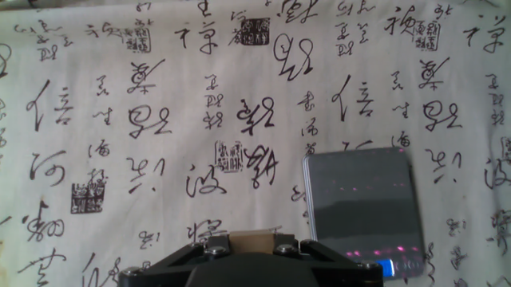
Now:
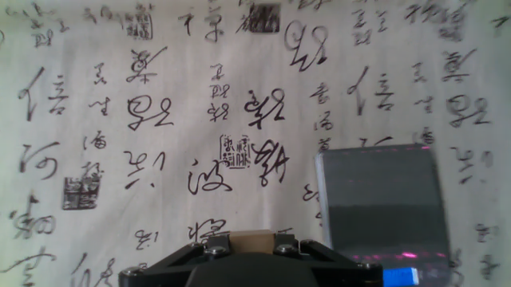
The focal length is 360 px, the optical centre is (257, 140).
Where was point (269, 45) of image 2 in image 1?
[259, 57]
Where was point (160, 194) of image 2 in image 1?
[160, 198]
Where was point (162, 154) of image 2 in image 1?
[162, 160]
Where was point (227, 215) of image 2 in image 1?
[223, 216]
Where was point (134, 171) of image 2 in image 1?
[136, 176]
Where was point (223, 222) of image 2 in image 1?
[219, 222]
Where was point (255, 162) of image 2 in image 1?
[248, 166]
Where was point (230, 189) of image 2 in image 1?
[224, 191]
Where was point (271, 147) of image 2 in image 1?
[262, 152]
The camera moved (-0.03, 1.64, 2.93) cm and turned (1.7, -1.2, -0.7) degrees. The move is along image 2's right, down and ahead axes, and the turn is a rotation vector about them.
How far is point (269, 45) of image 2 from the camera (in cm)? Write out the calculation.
Same point in image 1: (259, 57)
Lens distortion: small
With the camera's turn undone = (259, 57) rotated by (-1.7, 1.2, 0.7) degrees = (267, 68)
Shift in y = 68 - 45 = 23 px
Pixels from centre = 68 - 140 = -72 px
Depth = (focal length × move down - pixels from centre × move ahead) / shift = (360 × 1.64 - (-72) × 2.93) / 23 = (590.4 - (-210.96)) / 23 = 801.36 / 23 = 34.8 cm
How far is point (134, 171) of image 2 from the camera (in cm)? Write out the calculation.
Same point in image 1: (136, 176)
Lens distortion: small
With the camera's turn undone = (136, 176) rotated by (-1.7, 1.2, 0.7) degrees = (143, 185)
Shift in y = 185 - 171 = 14 px
Pixels from centre = 185 - 140 = 45 px
Depth = (focal length × move down - pixels from centre × move ahead) / shift = (360 × 1.64 - 45 × 2.93) / 14 = (590.4 - 131.85) / 14 = 458.55 / 14 = 32.8 cm
